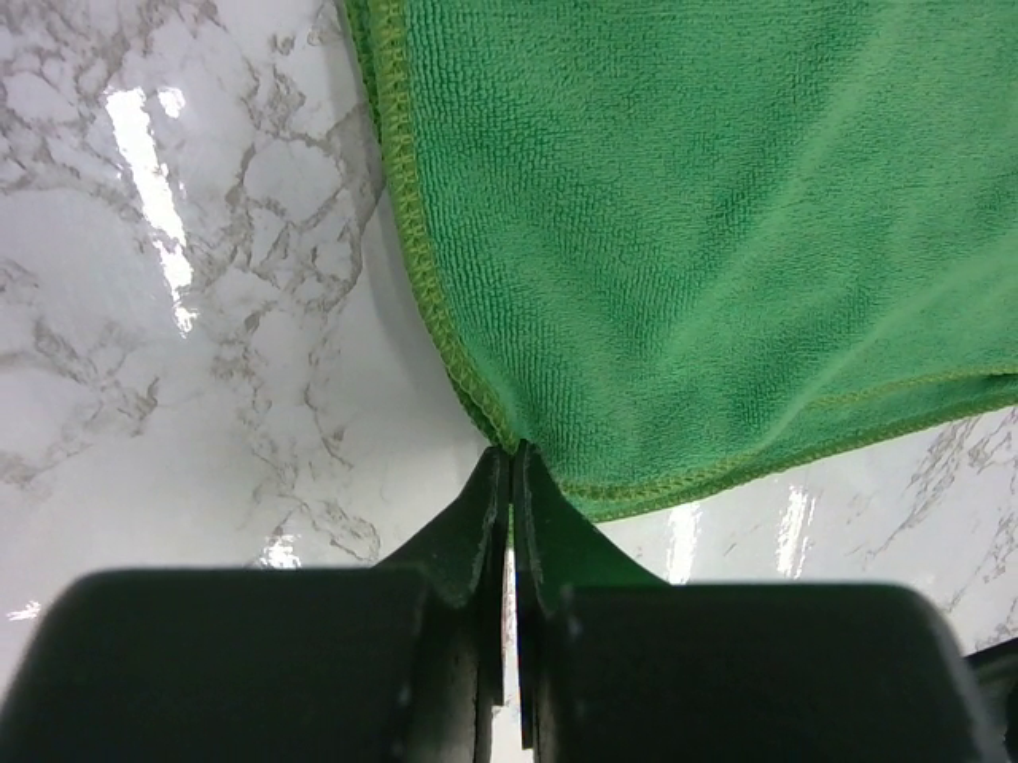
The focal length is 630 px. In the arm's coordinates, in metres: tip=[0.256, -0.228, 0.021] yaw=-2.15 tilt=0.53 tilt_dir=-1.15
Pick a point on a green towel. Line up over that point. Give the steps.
Green towel: pixel (708, 231)
Spot straight below the gripper: (501, 444)
Error right in the image ≈ 0.048 m
Error up in the image ≈ 0.051 m
Image right, in the arm's axes = (cos(yaw), sin(yaw)) = (cos(-2.15), sin(-2.15)) = (-0.547, -0.837)
Image up, in the arm's axes = (-sin(yaw), cos(yaw)) = (0.837, -0.547)
Move = error right * image right + error up * image up = 0.048 * (-0.547, -0.837) + 0.051 * (0.837, -0.547) = (0.016, -0.068) m
New position = tip + move = (0.256, -0.228) + (0.016, -0.068) = (0.272, -0.296) m
Distance to move = sqrt(0.016^2 + (-0.068)^2) = 0.070 m
Lined up already (within 0.02 m)? 0.070 >= 0.02, so no
